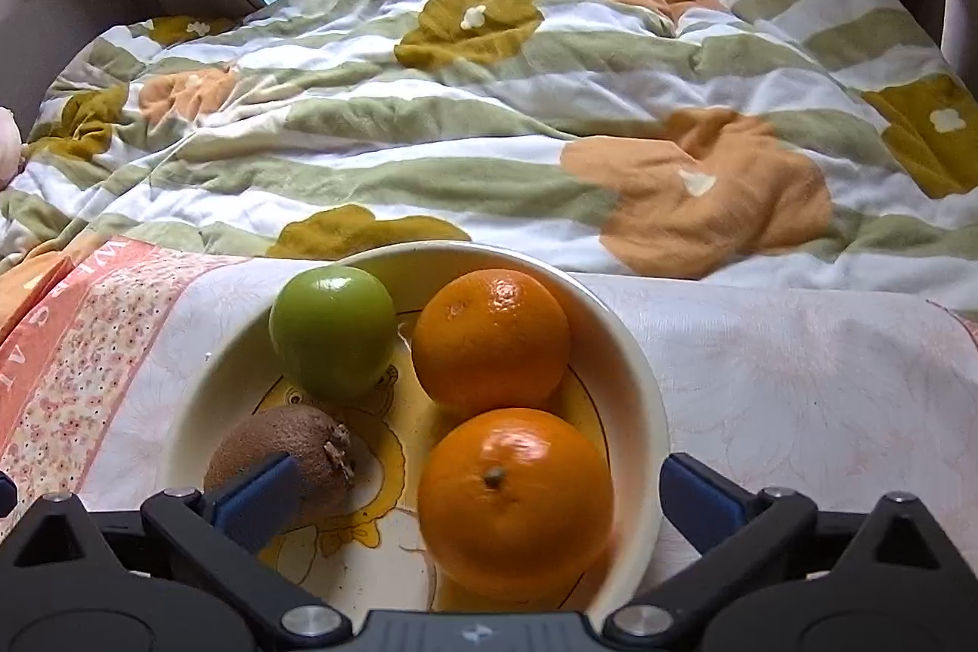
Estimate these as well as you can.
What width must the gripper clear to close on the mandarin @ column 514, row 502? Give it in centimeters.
approximately 5.8 cm
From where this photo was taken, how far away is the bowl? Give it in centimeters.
approximately 19.7 cm
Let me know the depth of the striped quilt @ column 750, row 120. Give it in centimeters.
approximately 55.6 cm
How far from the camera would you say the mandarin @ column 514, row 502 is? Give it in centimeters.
approximately 14.9 cm
